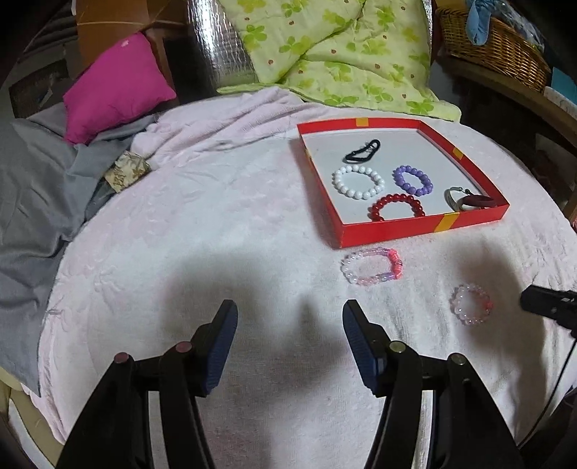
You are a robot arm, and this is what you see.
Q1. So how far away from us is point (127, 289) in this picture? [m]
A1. 0.207 m.

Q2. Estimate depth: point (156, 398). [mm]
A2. 131 mm.

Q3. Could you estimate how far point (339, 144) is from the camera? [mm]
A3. 332 mm.

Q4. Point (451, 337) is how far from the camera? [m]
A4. 0.138 m.

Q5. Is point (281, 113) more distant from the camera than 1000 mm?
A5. No.

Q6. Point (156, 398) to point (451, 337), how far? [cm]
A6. 25.4 cm.

